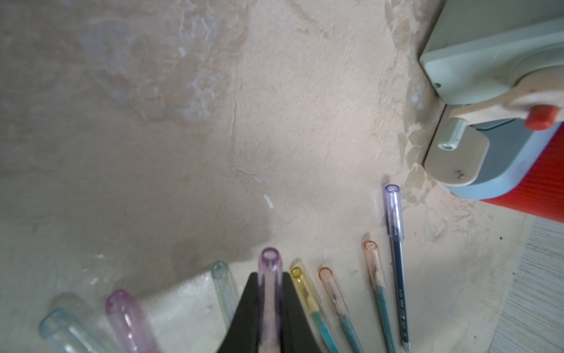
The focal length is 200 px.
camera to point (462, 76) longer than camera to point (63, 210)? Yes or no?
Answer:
yes
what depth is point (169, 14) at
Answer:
about 3.0 inches
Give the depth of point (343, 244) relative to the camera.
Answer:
about 5.7 inches
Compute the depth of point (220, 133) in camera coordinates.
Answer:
about 3.6 inches
